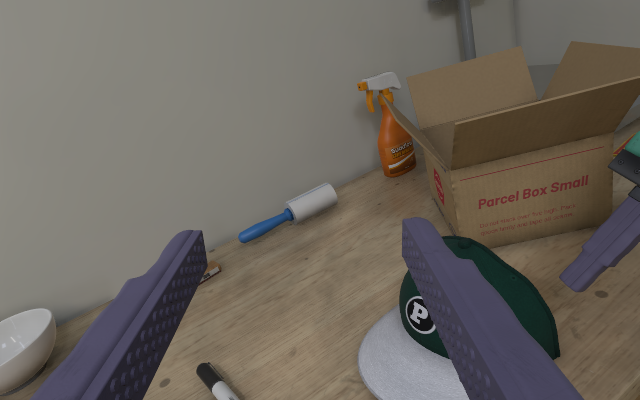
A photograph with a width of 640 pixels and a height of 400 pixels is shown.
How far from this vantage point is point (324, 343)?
504mm

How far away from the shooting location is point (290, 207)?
80.3 centimetres

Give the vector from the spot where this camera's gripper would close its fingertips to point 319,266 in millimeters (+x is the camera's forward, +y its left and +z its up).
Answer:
(498, -6, -92)

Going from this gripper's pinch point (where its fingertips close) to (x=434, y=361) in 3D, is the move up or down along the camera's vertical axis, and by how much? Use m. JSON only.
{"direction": "down", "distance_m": 0.146}

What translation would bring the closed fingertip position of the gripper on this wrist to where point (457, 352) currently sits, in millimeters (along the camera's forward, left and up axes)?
(-62, -42, -22)

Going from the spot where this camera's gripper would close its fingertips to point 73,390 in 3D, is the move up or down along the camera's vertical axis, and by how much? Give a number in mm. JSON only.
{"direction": "down", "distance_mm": 22}

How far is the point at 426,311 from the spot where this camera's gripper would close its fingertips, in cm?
28.3

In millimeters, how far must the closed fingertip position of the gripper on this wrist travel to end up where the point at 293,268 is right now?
525

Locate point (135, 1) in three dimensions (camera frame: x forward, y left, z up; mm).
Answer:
(672, 307, 330)

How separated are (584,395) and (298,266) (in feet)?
1.401

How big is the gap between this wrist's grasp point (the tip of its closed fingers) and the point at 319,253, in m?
0.540

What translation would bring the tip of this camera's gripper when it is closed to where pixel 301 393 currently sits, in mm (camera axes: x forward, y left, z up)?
(278, 14, -196)

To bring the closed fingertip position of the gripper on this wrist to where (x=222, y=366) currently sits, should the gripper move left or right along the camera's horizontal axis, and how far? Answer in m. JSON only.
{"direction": "left", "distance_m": 0.118}

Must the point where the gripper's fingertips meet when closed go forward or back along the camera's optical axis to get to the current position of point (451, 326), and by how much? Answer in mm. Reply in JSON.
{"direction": "back", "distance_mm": 61}

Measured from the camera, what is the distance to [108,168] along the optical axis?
0.709 m

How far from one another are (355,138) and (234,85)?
1.015 feet

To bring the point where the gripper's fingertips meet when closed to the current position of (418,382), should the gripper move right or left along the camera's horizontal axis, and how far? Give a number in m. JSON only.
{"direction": "right", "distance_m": 0.104}

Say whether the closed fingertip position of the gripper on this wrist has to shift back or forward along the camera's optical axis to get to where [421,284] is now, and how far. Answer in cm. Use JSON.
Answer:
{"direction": "back", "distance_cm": 3.0}

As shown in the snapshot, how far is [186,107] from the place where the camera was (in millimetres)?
749

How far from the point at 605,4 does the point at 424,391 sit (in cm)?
99.3
